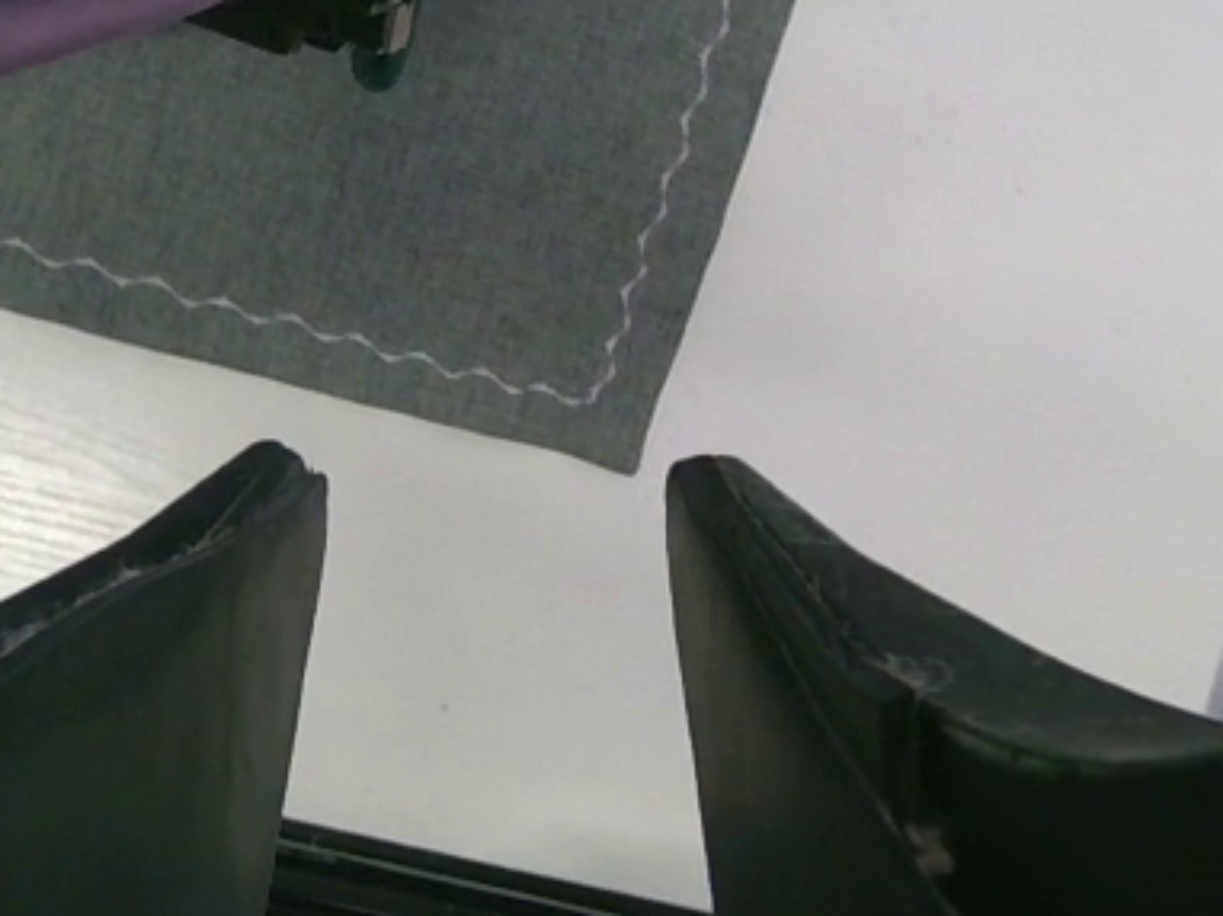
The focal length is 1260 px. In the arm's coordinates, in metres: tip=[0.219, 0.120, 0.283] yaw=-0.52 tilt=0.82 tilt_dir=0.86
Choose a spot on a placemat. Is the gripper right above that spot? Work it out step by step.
Placemat: at (472, 245)
Going straight down, the gripper lands at: (336, 315)
Gap right in the image ≈ 0.046 m
Gap up in the image ≈ 0.023 m
Image right, in the arm's axes = (cos(yaw), sin(yaw)) = (cos(-0.52), sin(-0.52)) = (0.868, -0.497)
Image up, in the arm's axes = (-sin(yaw), cos(yaw)) = (0.497, 0.868)
Move = gap right × image right + gap up × image up = 0.046 × (0.868, -0.497) + 0.023 × (0.497, 0.868) = (0.051, -0.003) m
Goal = tip + move = (0.219, 0.120) + (0.051, -0.003) = (0.270, 0.117) m
Distance to move = √(0.051² + (-0.003)²) = 0.051 m
Lined up (within 0.02 m)? 0.051 ≥ 0.02, so no
